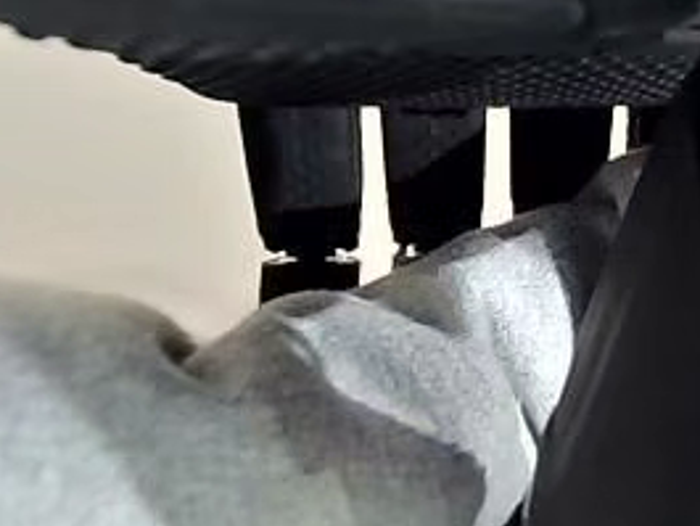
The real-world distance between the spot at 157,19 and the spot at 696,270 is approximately 59 millimetres.
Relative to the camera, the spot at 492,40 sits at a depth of 77 millimetres.
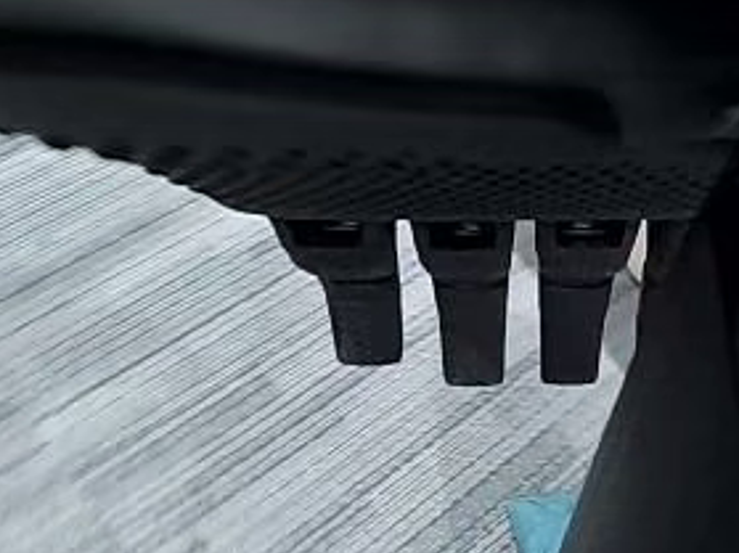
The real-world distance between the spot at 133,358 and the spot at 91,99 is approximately 613 millimetres.
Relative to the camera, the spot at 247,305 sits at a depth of 669 millimetres.
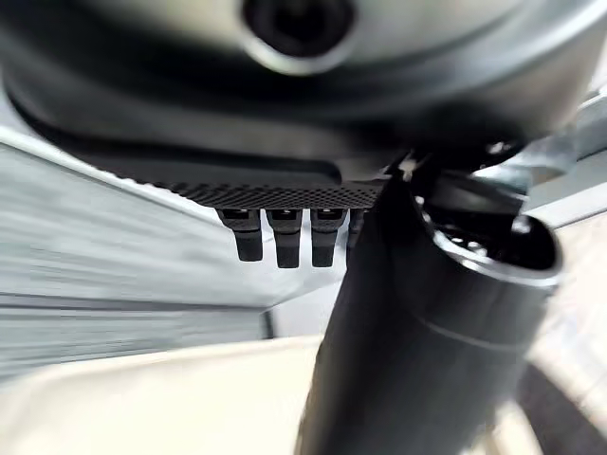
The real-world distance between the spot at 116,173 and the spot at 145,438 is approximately 236 millimetres.
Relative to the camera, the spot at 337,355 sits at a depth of 90 millimetres.
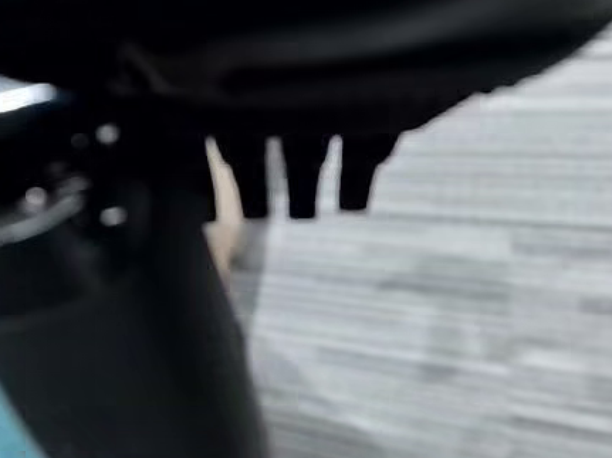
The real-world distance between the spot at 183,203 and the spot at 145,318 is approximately 23 millimetres.
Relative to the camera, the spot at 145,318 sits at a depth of 81 millimetres.
